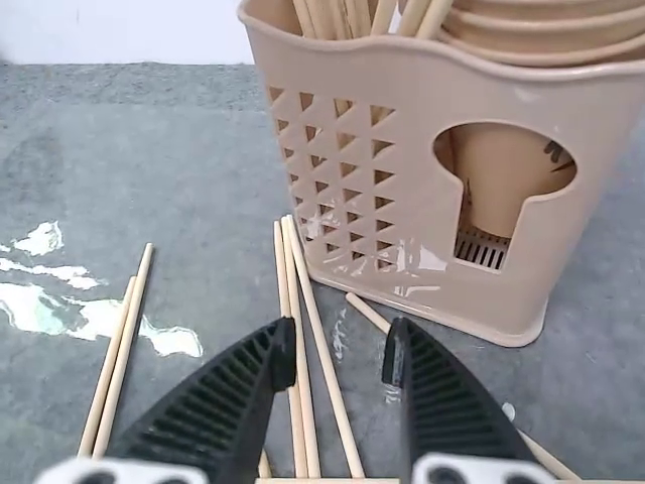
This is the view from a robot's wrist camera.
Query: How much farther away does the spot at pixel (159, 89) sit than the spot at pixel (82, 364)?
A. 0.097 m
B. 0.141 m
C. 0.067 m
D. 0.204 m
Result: D.
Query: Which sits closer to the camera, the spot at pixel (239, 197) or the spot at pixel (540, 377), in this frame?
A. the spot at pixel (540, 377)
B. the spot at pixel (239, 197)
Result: A.
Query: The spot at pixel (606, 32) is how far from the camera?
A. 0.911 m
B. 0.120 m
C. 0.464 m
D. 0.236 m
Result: B.
